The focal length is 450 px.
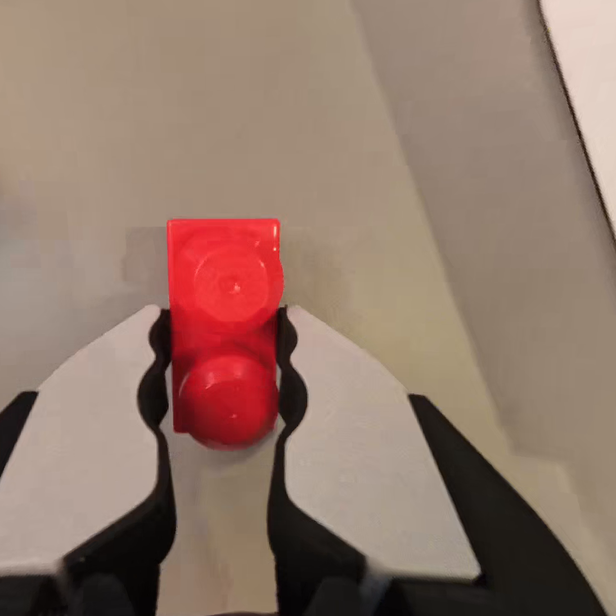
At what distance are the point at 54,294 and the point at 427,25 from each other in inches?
7.00

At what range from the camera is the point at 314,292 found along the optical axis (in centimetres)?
18.6

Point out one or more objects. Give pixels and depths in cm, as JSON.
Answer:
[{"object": "red two-stud block", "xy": [225, 302], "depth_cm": 10.7}]

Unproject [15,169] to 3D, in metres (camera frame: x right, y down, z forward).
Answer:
(-0.113, -0.053, 0.161)

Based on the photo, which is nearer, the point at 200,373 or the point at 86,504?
the point at 86,504

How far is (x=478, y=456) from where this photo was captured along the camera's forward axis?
8.4 cm

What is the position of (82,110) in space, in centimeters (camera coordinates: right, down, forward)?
(-8.7, -7.4, 16.6)

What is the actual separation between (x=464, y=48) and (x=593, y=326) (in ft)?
0.399

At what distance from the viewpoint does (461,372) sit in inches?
7.81

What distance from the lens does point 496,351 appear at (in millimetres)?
202

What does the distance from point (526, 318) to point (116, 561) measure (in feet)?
0.609

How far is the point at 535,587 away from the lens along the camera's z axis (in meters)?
0.064

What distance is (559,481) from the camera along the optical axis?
206mm

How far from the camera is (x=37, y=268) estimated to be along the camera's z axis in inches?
6.38

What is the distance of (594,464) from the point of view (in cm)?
20.9

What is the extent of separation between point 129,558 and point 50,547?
0.040 ft
